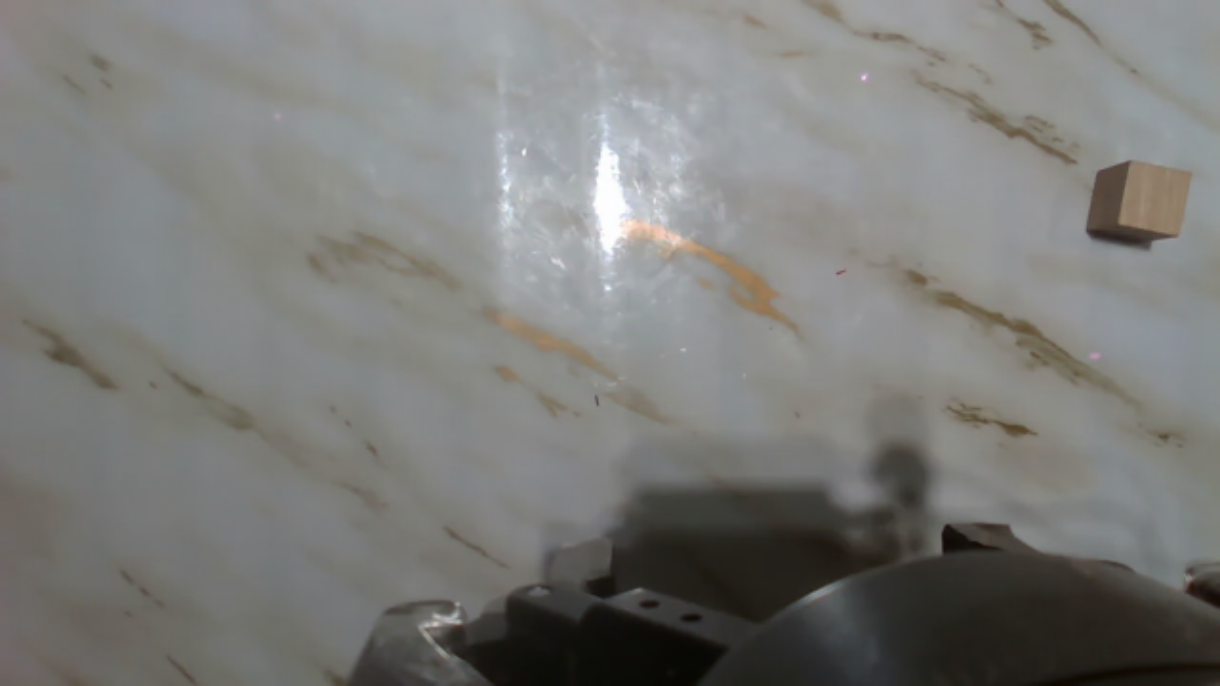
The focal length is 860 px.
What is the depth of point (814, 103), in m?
0.424
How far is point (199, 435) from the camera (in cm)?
42.9
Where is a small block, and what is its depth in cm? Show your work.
Position in the image: (1137, 210)
Edges: (1132, 239), (1145, 164)
Size in pixels = √((1145 − 1132)² + (239 − 164)²) = 76 px
Physical size ≈ 3.4 cm
Depth = focal length × physical size / size in pixels = 860 × 3.4 / 76 = 38.5 cm
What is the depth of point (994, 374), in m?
0.427
